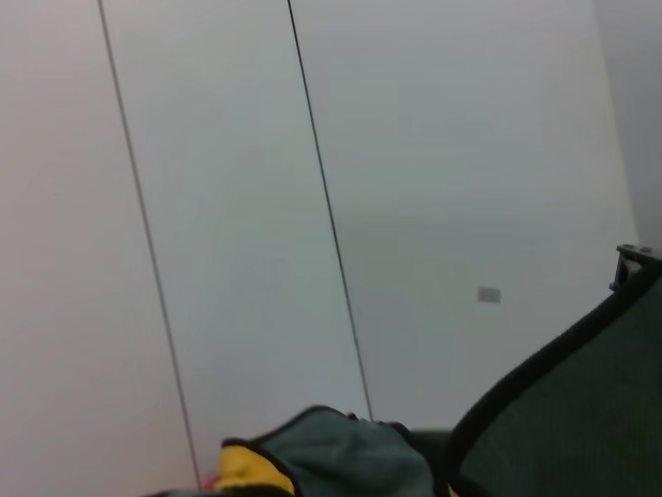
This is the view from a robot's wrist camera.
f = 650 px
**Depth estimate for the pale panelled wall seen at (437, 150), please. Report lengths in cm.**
Approximately 87.7 centimetres.

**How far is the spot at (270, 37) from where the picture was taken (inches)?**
32.8 inches from the camera.

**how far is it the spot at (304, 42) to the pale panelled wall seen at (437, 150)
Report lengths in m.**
It's about 0.239 metres.

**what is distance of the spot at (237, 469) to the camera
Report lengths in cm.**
The spot at (237, 469) sits about 49.9 centimetres away.

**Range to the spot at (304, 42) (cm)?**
It's 90.9 centimetres away.

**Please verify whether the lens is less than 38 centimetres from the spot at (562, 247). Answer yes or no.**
No.

